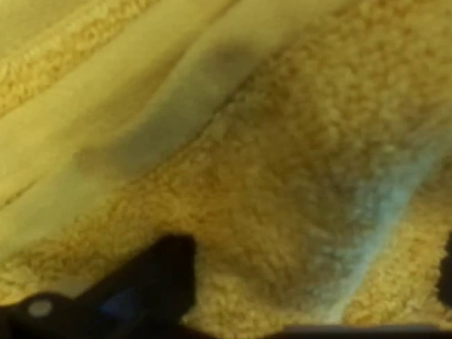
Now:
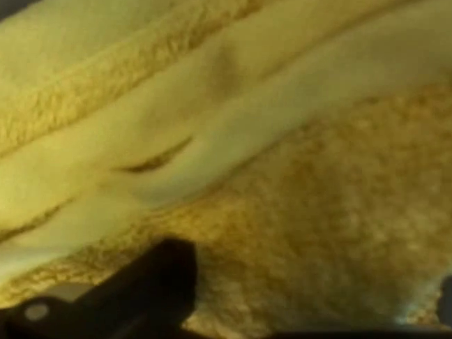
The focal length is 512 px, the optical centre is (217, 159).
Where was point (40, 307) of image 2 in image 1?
on the gripper
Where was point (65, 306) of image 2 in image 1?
on the gripper
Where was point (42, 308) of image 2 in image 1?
on the gripper
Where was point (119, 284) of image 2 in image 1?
on the gripper
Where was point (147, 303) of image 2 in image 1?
on the gripper
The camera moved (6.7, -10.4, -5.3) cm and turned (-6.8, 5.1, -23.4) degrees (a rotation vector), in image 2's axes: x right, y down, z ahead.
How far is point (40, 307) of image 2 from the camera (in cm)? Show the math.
In image 1: it moves with the camera, so can't triangulate
Estimated depth ≈ 10.5 cm
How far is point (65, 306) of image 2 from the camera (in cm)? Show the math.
In image 1: it moves with the camera, so can't triangulate
Estimated depth ≈ 10.9 cm
